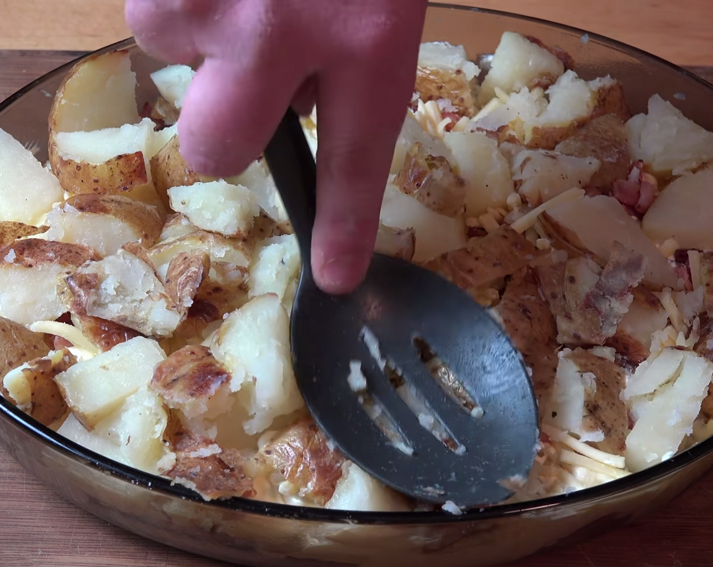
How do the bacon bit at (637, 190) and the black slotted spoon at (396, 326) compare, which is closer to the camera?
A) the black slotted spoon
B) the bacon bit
A

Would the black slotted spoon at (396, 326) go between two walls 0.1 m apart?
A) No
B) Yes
B

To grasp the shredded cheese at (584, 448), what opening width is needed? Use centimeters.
0.3 cm

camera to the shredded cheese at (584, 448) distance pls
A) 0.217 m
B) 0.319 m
B

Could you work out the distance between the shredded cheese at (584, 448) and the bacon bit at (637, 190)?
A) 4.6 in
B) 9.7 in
A

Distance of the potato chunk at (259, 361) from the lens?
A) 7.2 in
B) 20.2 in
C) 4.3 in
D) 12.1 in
D

